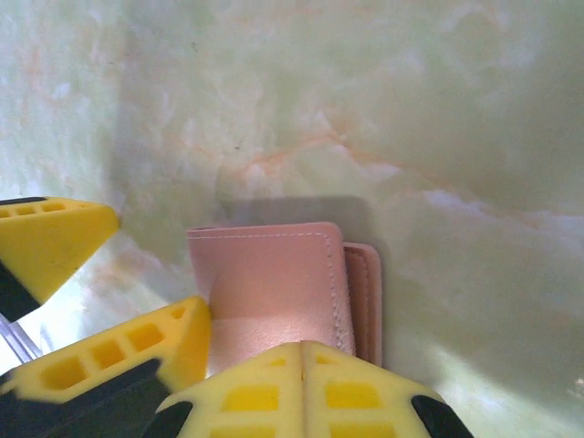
Question: Compute the depth difference, the point at column 214, row 308 minus the point at column 290, row 311. Report lengths in inches. Just the number.
Answer: 0.9

Question: Out of the point at column 43, row 270 and the point at column 335, row 55, which one is the farther away?
Answer: point at column 43, row 270

Question: The point at column 331, row 388 and the point at column 311, row 40: which is further from the camera?
Answer: point at column 311, row 40

Question: Find the depth of the holder at column 273, row 283. Report lengths in inches. Just the number.
Answer: 4.4

Question: How much distance separates the camera from the point at column 367, row 209, in inches? Just the number.
Answer: 4.1

Question: Estimate how far the holder at column 273, row 283 lies from the point at column 367, row 209 in the physical scene. Report lengths in inches. Just the number.
Answer: 1.5

